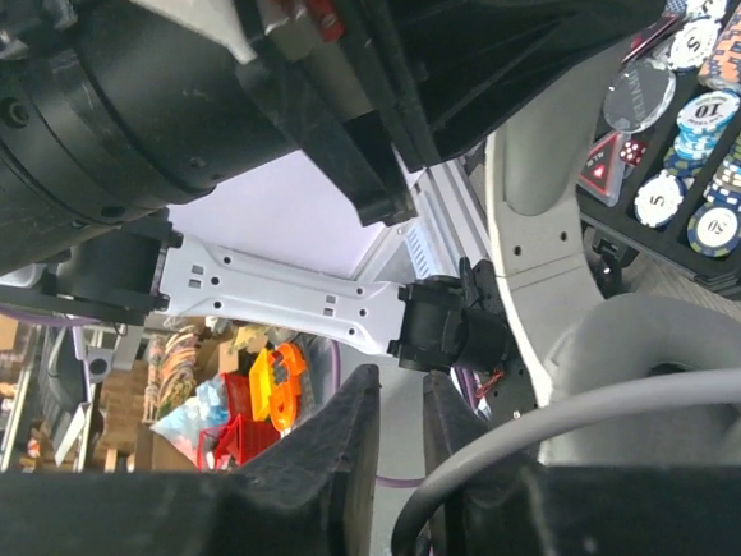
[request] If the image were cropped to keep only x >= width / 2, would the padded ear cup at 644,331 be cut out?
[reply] no
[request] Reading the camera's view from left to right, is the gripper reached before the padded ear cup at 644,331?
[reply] yes
